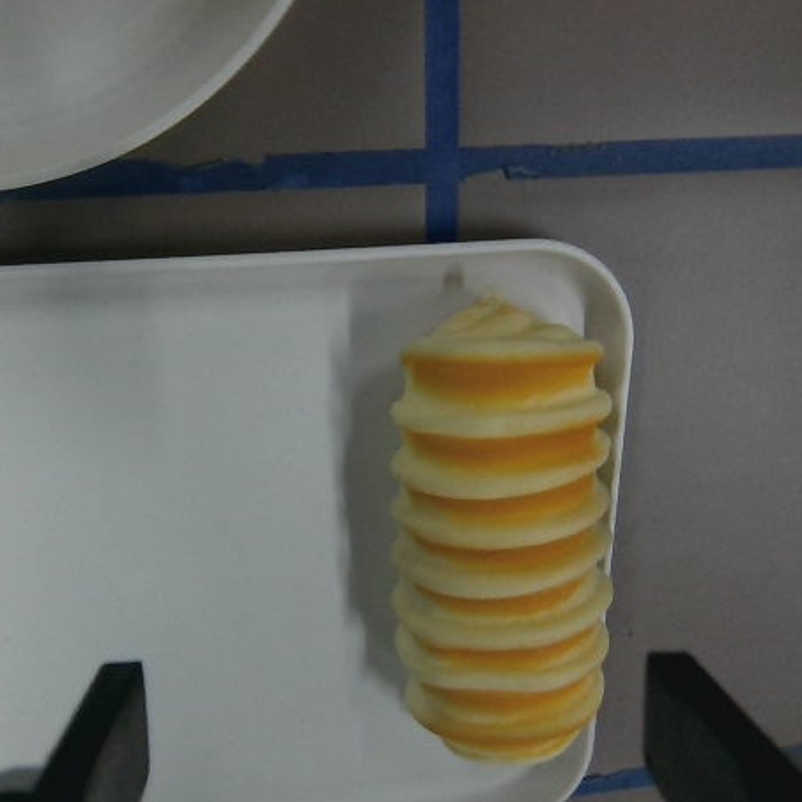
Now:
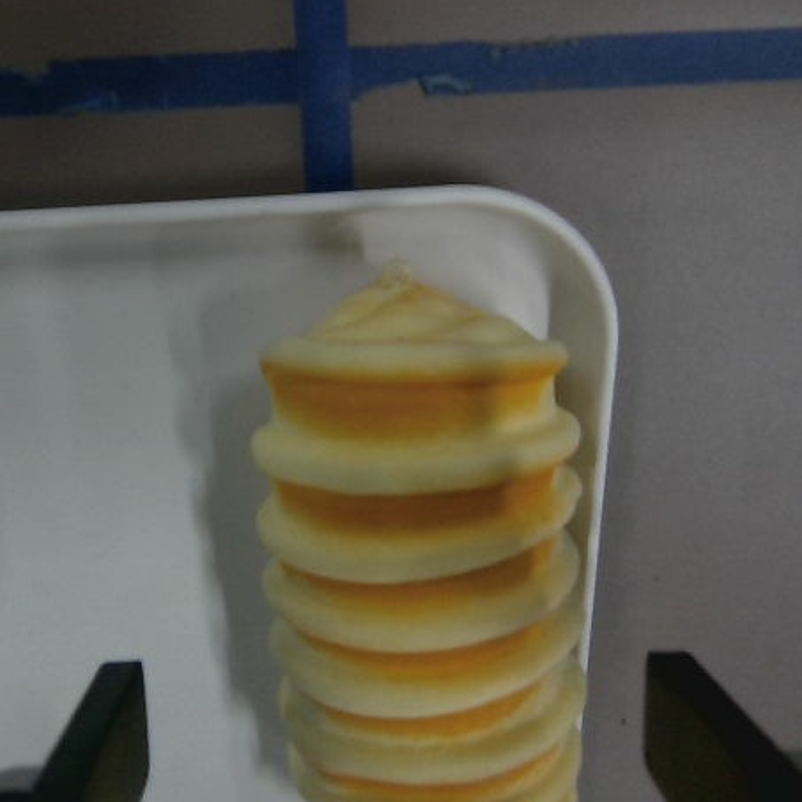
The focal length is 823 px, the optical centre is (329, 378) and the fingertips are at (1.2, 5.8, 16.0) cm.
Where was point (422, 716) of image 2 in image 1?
[508, 596]
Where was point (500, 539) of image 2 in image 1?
[562, 470]
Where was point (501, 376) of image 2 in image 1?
[565, 361]
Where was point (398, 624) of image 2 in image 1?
[495, 530]
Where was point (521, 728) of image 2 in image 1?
[572, 611]
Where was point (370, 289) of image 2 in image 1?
[473, 307]
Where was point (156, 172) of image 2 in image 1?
[328, 228]
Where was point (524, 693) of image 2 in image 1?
[575, 583]
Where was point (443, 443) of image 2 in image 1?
[528, 404]
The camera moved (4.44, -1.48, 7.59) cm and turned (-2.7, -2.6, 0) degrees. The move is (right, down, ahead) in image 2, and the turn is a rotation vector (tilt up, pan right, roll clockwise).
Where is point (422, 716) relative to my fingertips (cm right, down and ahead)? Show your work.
Match in image 1: (508, 596)
Lens distortion: small
With the camera's turn undone = (508, 596) rotated by (2.7, 2.6, 0) degrees = (545, 557)
Parallax in y = 557 − 716 = -159 px
Pixels from centre = 557 − 378 = 179 px
Depth = (focal length × move down − pixels from centre × move ahead) / parallax = (823 × (-1.48) − 179 × 7.59) / (-159) = (-1218.04 − 1358.61) / (-159) = -2576.65 / (-159) = 16.2 cm
Right of the camera = (x − centre x) × depth / focal length = (422 − 329) × 16.2 / 823 = 1.8 cm
Down from the camera = (y − centre y) × depth / focal length = (716 − 378) × 16.2 / 823 = 6.7 cm
Offset = (right, down, depth) − fingertips = (1.8, 6.7, 16.2) − (1.2, 5.8, 16.0) = (0.6, 0.9, 0.2) cm
Between the fingers? yes
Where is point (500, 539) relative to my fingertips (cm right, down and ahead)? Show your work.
Match in image 1: (562, 470)
Lens distortion: small
With the camera's turn undone = (562, 470) rotated by (2.7, 2.6, 0) degrees = (602, 432)
Parallax in y = 432 − 539 = -107 px
Pixels from centre = 432 − 378 = 54 px
Depth = (focal length × move down − pixels from centre × move ahead) / parallax = (823 × (-1.48) − 54 × 7.59) / (-107) = (-1218.04 − 409.86) / (-107) = -1627.9 / (-107) = 15.2 cm
Right of the camera = (x − centre x) × depth / focal length = (500 − 329) × 15.2 / 823 = 3.2 cm
Down from the camera = (y − centre y) × depth / focal length = (539 − 378) × 15.2 / 823 = 3.0 cm
Offset = (right, down, depth) − fingertips = (3.2, 3.0, 15.2) − (1.2, 5.8, 16.0) = (2.0, -2.8, -0.8) cm
Between the fingers? no
